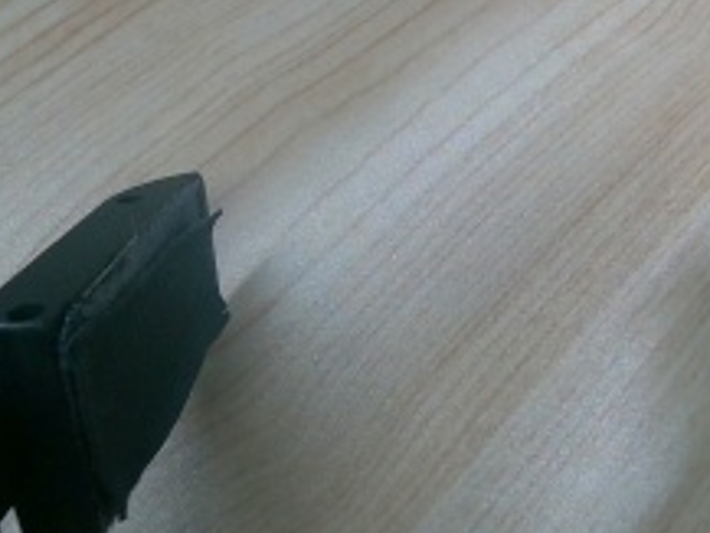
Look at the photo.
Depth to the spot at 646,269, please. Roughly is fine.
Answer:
0.10 metres
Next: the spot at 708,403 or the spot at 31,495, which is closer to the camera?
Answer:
the spot at 31,495
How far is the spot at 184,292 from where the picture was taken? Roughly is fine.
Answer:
0.09 metres
